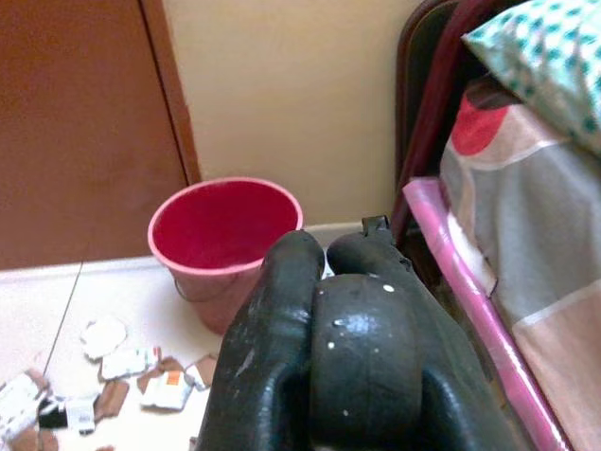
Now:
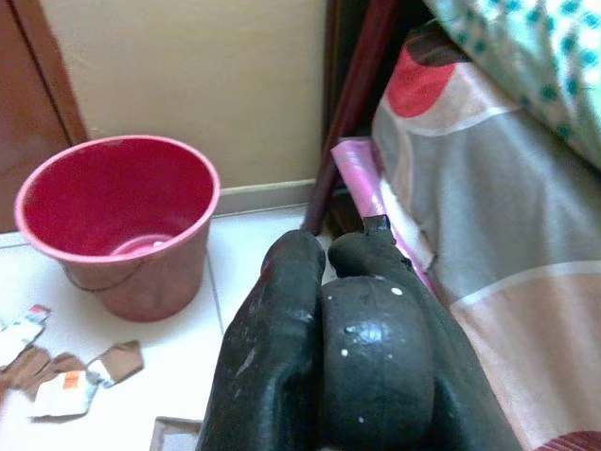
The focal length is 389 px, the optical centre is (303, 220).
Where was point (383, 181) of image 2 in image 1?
[450, 215]
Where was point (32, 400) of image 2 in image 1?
[143, 391]
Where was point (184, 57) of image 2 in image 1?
[279, 114]
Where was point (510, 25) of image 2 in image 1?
[551, 70]
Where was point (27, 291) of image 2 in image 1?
[147, 304]
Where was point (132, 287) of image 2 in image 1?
[227, 301]
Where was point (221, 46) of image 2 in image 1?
[309, 105]
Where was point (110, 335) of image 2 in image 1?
[205, 345]
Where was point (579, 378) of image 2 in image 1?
out of view
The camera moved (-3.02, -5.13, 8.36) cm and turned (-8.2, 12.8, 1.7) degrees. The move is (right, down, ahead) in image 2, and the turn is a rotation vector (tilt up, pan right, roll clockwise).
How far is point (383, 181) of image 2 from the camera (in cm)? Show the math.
In image 1: (450, 215)
Lens distortion: small
Without the rotation = (450, 215) rotated by (8.2, -12.8, -1.7) degrees = (357, 158)
Disparity in x = 357 − 383 = -26 px
Pixels from centre = 357 − 303 = 54 px
Depth = (focal length × move right − pixels from centre × move ahead) ÷ disparity = (389 × (-3.02) − 54 × 8.36) ÷ (-26) = (-1174.78 − 451.44) ÷ (-26) = -1626.22 ÷ (-26) = 62.5 cm
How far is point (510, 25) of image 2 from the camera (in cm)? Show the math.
In image 1: (551, 70)
Lens distortion: small
Without the rotation = (551, 70) rotated by (8.2, -12.8, -1.7) degrees = (449, 17)
Disparity in x = 449 − 510 = -61 px
Pixels from centre = 449 − 303 = 146 px
Depth = (focal length × move right − pixels from centre × move ahead) ÷ disparity = (389 × (-3.02) − 146 × 8.36) ÷ (-61) = (-1174.78 − 1220.56) ÷ (-61) = -2395.34 ÷ (-61) = 39.3 cm
